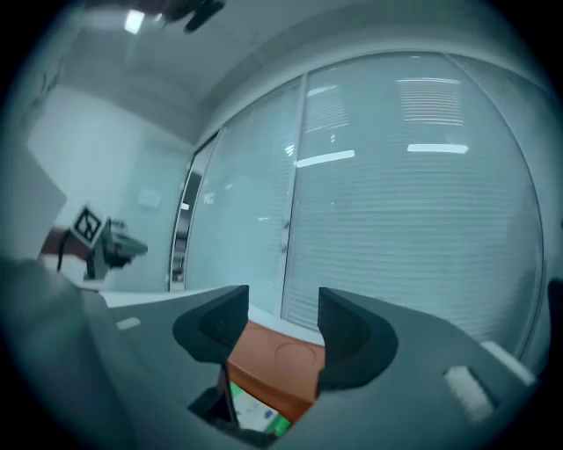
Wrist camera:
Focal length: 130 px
1. Give the depth of pixel (260, 272) relative to the camera. Answer in centimetres. Roughly is fine. Number only.
56
2. Does pixel (198, 212) appear closer to the camera than pixel (317, 178) in this picture? Yes or no?
no
3. Which one is deeper in the image, pixel (207, 264) or pixel (230, 148)?
pixel (230, 148)
4. Can you tell if pixel (225, 105) is more than 70 centimeters away from the camera? Yes or no?
yes
5. Tell me if pixel (256, 276) is nearer to the camera than 100 centimeters. Yes or no?
yes
6. Distance, pixel (225, 105) to pixel (256, 276), in centimetres? Roughly is fine. Number only.
224
